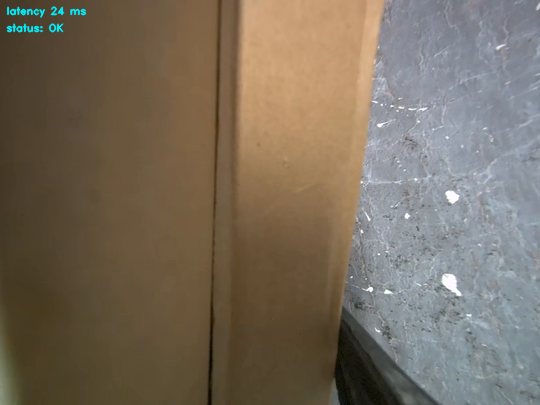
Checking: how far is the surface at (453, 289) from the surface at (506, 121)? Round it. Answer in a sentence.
The distance of the surface at (453, 289) from the surface at (506, 121) is about 10 centimetres.
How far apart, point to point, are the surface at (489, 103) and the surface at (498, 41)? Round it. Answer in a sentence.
The distance of the surface at (489, 103) from the surface at (498, 41) is about 3 centimetres.
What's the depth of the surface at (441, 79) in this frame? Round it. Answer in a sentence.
The camera depth at the surface at (441, 79) is 16 centimetres.
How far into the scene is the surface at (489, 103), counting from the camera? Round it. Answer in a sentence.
The camera is separated from the surface at (489, 103) by 14 centimetres.
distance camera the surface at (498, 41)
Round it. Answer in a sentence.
Relative to the camera, the surface at (498, 41) sits at a depth of 14 centimetres.
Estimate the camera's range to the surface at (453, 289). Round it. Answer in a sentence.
The surface at (453, 289) sits 16 centimetres from the camera.
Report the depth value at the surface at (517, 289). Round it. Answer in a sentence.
The range from the camera to the surface at (517, 289) is 14 centimetres.
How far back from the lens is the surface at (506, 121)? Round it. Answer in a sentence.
The z-distance from the camera to the surface at (506, 121) is 14 centimetres.
